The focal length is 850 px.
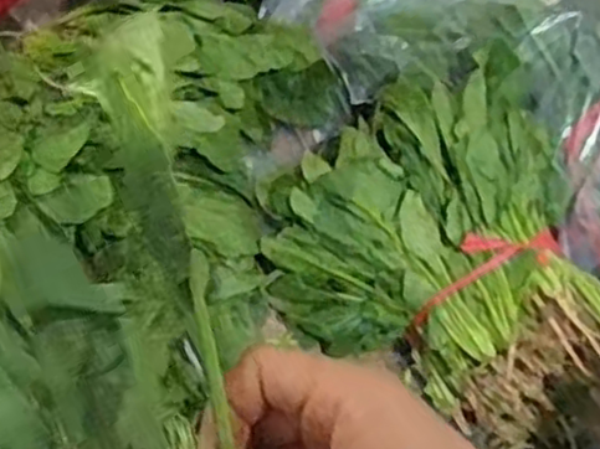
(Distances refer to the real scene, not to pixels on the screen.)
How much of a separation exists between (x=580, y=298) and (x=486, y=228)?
0.367ft

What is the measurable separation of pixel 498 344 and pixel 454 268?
0.09 m

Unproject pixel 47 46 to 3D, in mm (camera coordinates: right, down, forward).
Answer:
(-339, -241, 1112)

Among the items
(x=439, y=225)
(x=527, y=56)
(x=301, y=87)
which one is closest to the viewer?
(x=439, y=225)

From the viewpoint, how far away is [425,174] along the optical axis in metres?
0.95

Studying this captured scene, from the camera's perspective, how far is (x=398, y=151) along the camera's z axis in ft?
3.21

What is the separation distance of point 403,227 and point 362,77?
0.26 metres

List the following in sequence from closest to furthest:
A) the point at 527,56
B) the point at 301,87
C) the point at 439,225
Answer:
the point at 439,225 → the point at 527,56 → the point at 301,87

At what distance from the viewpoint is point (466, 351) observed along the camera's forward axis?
2.936 feet

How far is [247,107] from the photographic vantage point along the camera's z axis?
3.736 feet

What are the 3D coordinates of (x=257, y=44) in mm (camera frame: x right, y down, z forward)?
(-57, -245, 1150)

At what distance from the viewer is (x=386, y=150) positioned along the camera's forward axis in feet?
3.23

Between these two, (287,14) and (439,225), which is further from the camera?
(287,14)

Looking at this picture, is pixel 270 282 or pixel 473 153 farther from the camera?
pixel 270 282

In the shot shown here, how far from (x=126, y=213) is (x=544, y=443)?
0.52 meters

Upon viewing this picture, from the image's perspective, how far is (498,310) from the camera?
2.925ft

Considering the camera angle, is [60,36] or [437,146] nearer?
[437,146]

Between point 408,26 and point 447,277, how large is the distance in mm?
362

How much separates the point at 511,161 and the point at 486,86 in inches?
4.09

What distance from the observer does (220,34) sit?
1.15 meters

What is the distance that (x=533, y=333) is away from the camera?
2.922 feet

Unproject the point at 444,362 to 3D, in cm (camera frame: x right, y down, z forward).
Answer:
(14.8, 14.4, 93.3)

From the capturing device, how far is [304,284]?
0.99 metres
